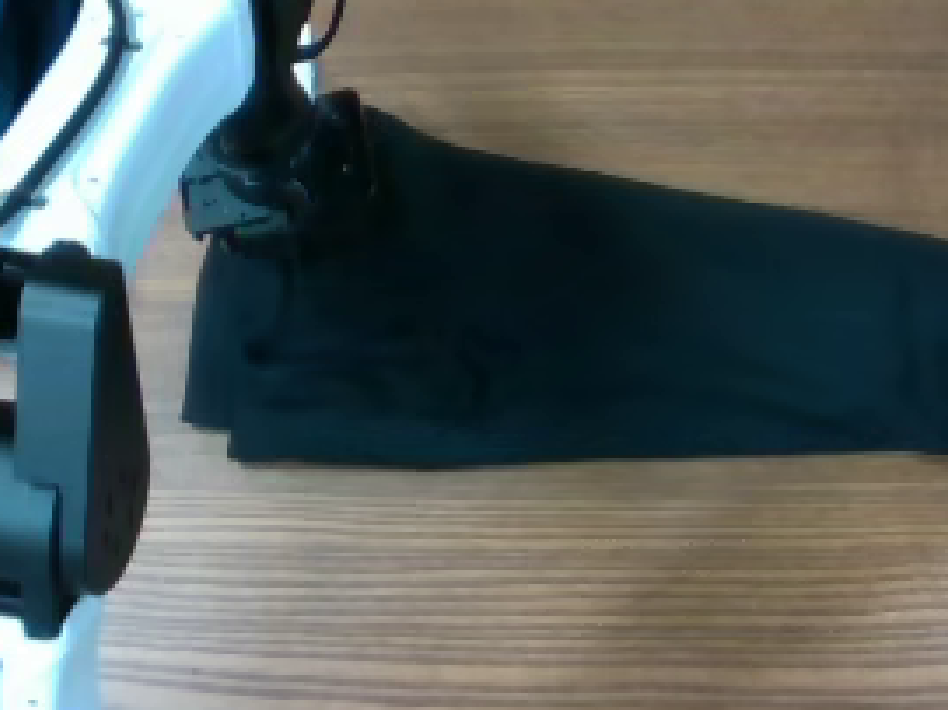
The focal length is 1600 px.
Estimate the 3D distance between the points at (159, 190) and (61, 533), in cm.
14.4
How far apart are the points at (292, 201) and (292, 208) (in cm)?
0.4
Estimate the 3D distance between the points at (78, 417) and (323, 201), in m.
0.327
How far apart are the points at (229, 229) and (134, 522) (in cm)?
28.2
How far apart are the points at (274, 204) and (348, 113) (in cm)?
6.5
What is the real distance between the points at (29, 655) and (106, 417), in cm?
10.2
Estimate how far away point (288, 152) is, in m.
0.787
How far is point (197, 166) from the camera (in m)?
0.838
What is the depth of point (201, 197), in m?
0.831
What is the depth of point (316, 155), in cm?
81.4
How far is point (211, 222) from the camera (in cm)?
82.4
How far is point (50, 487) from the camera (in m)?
0.524
